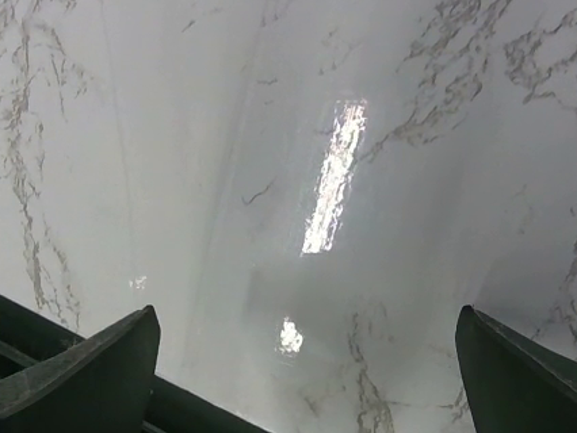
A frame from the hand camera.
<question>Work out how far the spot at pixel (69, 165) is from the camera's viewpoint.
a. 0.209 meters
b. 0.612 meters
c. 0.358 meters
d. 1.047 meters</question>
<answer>a</answer>
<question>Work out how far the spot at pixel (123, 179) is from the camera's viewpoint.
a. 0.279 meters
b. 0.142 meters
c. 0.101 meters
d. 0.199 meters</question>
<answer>d</answer>
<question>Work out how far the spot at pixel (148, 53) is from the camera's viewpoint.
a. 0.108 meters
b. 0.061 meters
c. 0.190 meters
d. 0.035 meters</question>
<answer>c</answer>
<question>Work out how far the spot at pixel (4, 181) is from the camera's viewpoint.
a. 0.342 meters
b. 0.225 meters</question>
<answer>b</answer>
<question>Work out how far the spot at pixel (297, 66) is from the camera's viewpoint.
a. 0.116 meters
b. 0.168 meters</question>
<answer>b</answer>
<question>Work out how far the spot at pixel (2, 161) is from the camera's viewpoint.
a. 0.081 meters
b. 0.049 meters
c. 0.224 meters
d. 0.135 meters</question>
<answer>c</answer>
